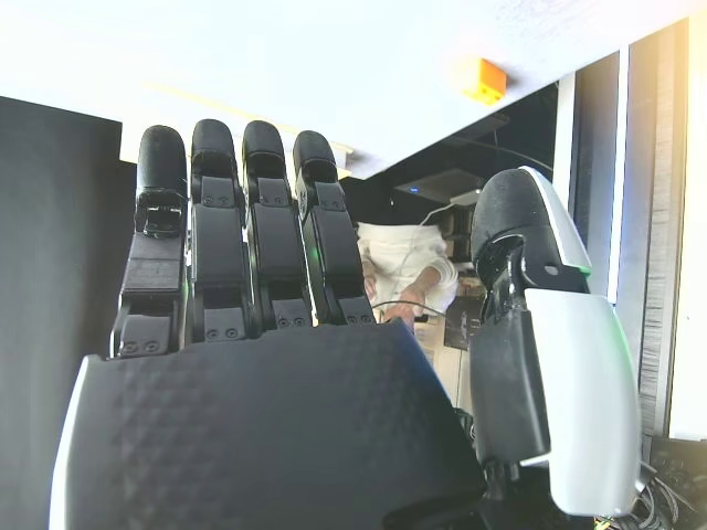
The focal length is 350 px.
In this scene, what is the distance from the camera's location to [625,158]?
1.436 feet

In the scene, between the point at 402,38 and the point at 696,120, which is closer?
the point at 402,38

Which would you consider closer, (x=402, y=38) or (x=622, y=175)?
(x=402, y=38)

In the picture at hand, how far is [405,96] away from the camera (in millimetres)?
330

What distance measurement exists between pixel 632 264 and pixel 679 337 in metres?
0.098

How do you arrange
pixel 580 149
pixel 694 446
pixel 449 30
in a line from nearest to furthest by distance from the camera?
pixel 449 30
pixel 694 446
pixel 580 149

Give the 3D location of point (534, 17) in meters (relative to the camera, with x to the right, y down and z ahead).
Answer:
(0.117, -0.174, 0.218)

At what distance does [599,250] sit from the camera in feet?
1.474

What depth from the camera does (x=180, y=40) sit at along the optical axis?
27.0cm

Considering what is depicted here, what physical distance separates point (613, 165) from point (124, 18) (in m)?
0.554

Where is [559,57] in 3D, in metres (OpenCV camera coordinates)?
(0.153, -0.170, 0.253)

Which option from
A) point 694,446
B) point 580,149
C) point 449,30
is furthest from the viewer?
point 580,149

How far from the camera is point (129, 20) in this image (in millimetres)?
248

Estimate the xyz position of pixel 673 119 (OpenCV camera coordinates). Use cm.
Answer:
(38.3, -19.9, 39.8)

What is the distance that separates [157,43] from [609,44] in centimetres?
34.4

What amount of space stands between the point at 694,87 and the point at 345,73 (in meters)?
0.423

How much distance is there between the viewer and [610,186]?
0.449 metres

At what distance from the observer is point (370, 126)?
392mm

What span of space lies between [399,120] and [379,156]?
0.087 meters

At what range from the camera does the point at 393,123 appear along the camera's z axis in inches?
14.96

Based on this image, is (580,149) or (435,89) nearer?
(435,89)

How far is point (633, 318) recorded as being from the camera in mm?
403

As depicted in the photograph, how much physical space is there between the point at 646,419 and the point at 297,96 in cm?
50.9
